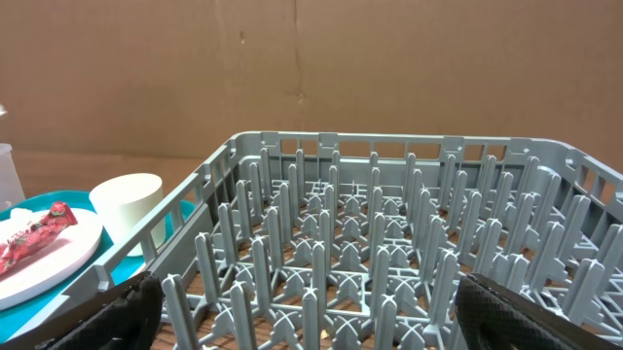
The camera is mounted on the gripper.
right or left: which way should the grey rack near (392, 224) be moved, in this photo, to come into line with the gripper? -> left
quick one: gripper goes right, does it move away from the crinkled red wrapper? -> yes
If the gripper travels 500 millimeters the way it's pointing, do its fingertips stop short of the point level with the grey rack near (392, 224)? -> no
